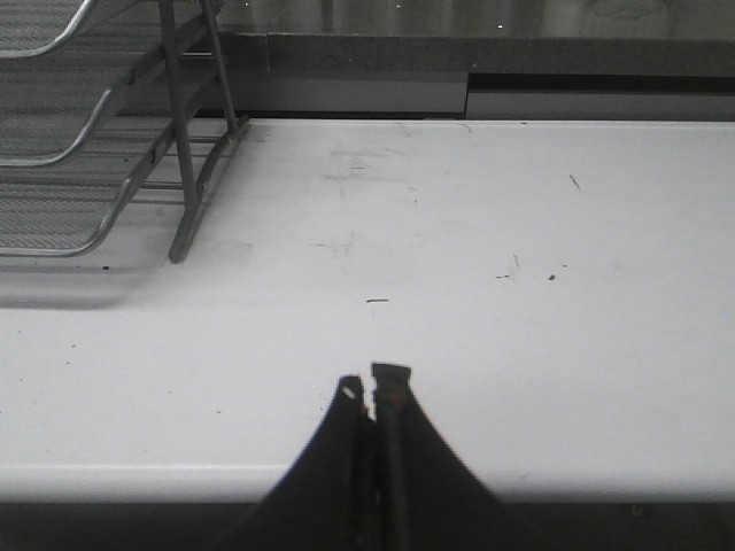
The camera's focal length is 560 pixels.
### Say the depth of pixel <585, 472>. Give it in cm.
27.9

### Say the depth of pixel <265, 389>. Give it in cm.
32.1

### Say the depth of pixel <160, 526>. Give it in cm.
27.5

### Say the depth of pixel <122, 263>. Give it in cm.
42.1

